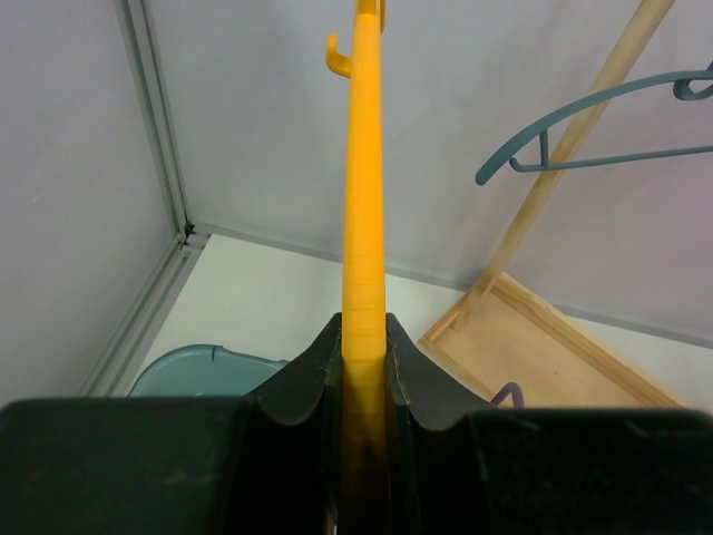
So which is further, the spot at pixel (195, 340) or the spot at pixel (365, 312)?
That's the spot at pixel (195, 340).

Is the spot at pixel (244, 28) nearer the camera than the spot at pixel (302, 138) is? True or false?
True.

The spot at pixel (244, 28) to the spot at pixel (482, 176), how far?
Around 377 mm.

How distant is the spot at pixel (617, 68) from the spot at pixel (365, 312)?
It comes to 425 mm.

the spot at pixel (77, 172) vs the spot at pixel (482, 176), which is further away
The spot at pixel (77, 172) is more distant.

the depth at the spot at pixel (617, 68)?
It's roughly 399 mm from the lens.

